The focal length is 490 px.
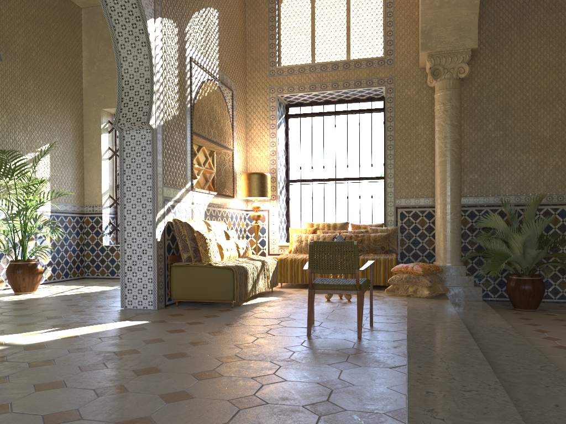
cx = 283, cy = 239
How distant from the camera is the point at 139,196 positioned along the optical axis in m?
8.45

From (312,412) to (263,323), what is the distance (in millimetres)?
3523

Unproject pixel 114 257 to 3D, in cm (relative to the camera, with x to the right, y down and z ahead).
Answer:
(-492, 53, 1426)

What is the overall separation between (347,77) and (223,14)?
3.40 metres

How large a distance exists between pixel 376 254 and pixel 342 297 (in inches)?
86.5

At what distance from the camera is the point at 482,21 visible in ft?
38.4

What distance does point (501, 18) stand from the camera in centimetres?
1160

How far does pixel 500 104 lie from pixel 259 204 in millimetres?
6250

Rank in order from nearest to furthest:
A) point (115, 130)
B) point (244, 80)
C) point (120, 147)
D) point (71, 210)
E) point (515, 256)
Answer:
point (120, 147) → point (515, 256) → point (244, 80) → point (71, 210) → point (115, 130)

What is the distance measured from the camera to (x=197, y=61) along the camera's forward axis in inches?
398

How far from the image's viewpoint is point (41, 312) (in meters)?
8.20

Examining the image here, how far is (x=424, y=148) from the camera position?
1207 centimetres

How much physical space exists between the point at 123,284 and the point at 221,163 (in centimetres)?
445

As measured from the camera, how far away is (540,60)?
1141 centimetres

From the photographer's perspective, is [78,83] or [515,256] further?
[78,83]

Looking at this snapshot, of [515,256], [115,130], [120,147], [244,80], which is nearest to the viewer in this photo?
[120,147]

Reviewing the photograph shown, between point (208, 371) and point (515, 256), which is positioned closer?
point (208, 371)

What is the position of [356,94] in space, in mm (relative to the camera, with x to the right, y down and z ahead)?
(1936, -3842, 12936)

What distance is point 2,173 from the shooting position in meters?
10.6

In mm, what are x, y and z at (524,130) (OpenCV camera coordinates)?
(5687, -2573, 11510)

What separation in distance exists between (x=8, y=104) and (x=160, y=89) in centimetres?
548

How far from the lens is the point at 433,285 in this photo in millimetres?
10003
